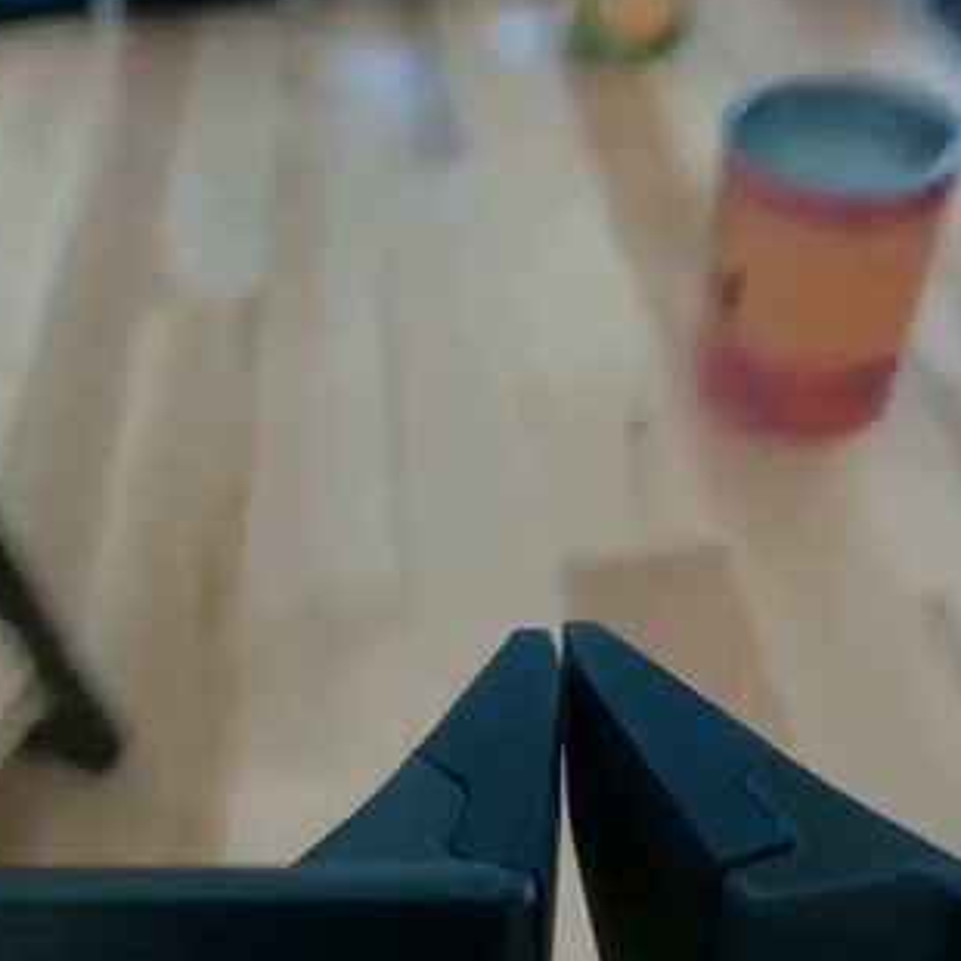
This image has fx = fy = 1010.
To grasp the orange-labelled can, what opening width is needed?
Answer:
Around 56 mm, I'd say.
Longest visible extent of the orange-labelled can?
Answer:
I'd say 102 mm.
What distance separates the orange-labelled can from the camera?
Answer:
Somewhere near 273 mm.
